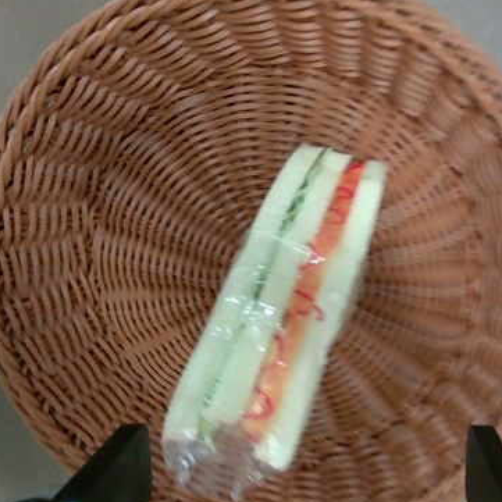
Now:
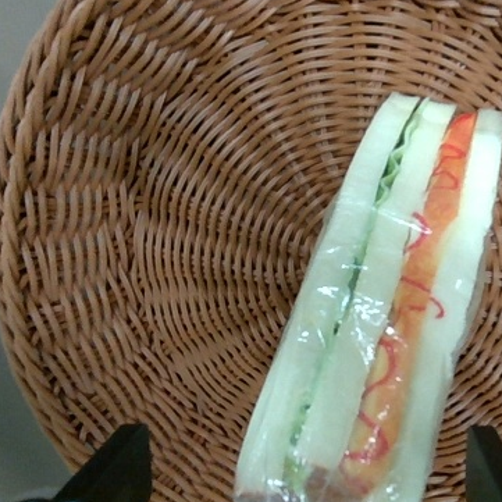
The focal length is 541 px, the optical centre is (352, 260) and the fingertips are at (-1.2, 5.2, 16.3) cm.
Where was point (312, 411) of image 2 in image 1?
[220, 384]
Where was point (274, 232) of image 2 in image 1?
[209, 247]
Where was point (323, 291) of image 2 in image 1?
[232, 299]
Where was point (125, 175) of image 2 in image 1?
[87, 195]
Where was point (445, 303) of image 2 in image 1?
[325, 310]
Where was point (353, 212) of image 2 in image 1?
[261, 240]
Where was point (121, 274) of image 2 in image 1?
[81, 276]
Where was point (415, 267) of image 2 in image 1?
[304, 283]
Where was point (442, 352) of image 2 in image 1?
[319, 345]
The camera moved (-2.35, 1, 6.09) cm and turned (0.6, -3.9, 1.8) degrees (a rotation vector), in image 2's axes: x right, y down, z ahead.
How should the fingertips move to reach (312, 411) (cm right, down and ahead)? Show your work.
In image 1: (220, 384)
Lens distortion: small
Without the rotation = (220, 384) rotated by (-0.6, 3.9, -1.8) degrees = (262, 392)
Disparity in x = 262 − 312 = -50 px
Pixels from centre = 262 − 352 = -90 px
Depth = (focal length × move right − pixels from centre × move ahead) ÷ disparity = (541 × (-2.35) − (-90) × 6.09) ÷ (-50) = (-1271.35 − (-548.1)) ÷ (-50) = -723.25 ÷ (-50) = 14.5 cm
Right of the camera = (x − centre x) × depth ÷ focal length = (312 − 352) × 14.5 ÷ 541 = -1.1 cm
Down from the camera = (y − centre y) × depth ÷ focal length = (411 − 260) × 14.5 ÷ 541 = 4.0 cm
Offset = (right, down, depth) − fingertips = (-1.1, 4.0, 14.5) − (-1.2, 5.2, 16.3) = (0.1, -1.2, -1.8) cm
Is that point where the fingertips would close? maybe
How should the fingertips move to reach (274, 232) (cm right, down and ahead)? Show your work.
In image 1: (209, 247)
Lens distortion: small
Without the rotation = (209, 247) rotated by (-0.6, 3.9, -1.8) degrees = (248, 257)
Disparity in x = 248 − 274 = -26 px
Pixels from centre = 248 − 352 = -104 px
Depth = (focal length × move right − pixels from centre × move ahead) ÷ disparity = (541 × (-2.35) − (-104) × 6.09) ÷ (-26) = (-1271.35 − (-633.36)) ÷ (-26) = -637.99 ÷ (-26) = 24.5 cm
Right of the camera = (x − centre x) × depth ÷ focal length = (274 − 352) × 24.5 ÷ 541 = -3.5 cm
Down from the camera = (y − centre y) × depth ÷ focal length = (232 − 260) × 24.5 ÷ 541 = -1.3 cm
Offset = (right, down, depth) − fingertips = (-3.5, -1.3, 24.5) − (-1.2, 5.2, 16.3) = (-2.3, -6.5, 8.2) cm
Is that point where the fingertips would close? no
